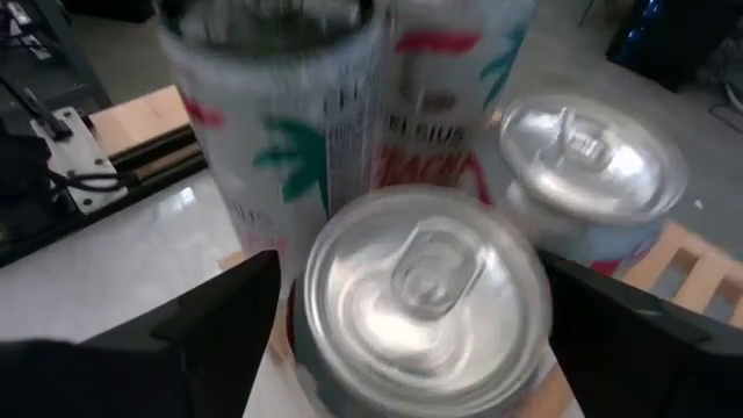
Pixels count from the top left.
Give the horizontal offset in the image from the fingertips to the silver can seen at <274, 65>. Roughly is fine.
3 cm left.
